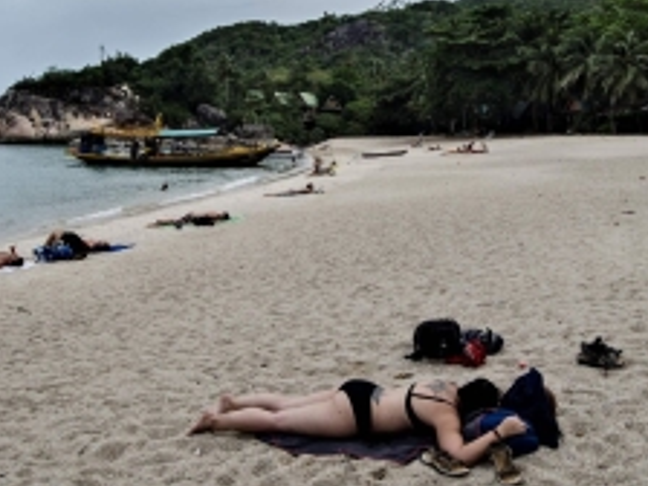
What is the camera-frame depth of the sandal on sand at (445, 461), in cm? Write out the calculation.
Opposite edges: (422, 453), (465, 476)
Actual size across the line of sight ≈ 27.8 cm
Size in pixels = sqrt((465 - 422)^2 + (476 - 453)^2) = 49 px
Focal length ≈ 660 px
Depth = focal length * actual size / size in pixels = 660 * 27.8 / 49 = 374.4 cm
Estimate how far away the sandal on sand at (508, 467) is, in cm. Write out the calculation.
Opposite edges: (495, 446), (514, 485)
Actual size across the line of sight ≈ 23.7 cm
Size in pixels = sqrt((514 - 495)^2 + (485 - 446)^2) = 43 px
Depth = focal length * actual size / size in pixels = 660 * 23.7 / 43 = 363.8 cm
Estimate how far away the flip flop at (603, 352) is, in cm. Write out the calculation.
Opposite edges: (577, 353), (623, 353)
Actual size across the line of sight ≈ 35.5 cm
Size in pixels = 623 - 577 = 46 px
Depth = focal length * actual size / size in pixels = 660 * 35.5 / 46 = 509.3 cm
